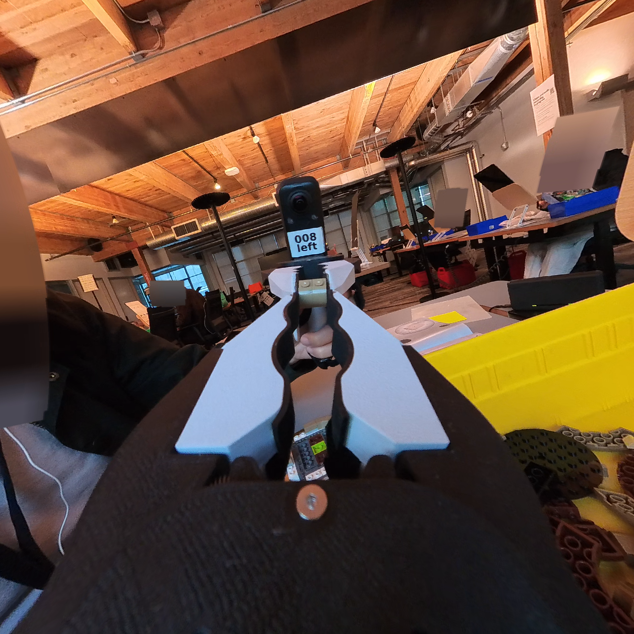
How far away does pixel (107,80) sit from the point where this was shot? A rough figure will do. 2.48 m
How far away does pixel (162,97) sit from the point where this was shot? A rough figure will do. 2.68 m
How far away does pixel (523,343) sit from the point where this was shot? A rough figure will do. 0.23 m
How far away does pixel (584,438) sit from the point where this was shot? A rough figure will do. 0.21 m
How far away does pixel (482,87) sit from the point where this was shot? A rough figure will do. 3.87 m
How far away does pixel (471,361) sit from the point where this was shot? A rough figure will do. 0.23 m
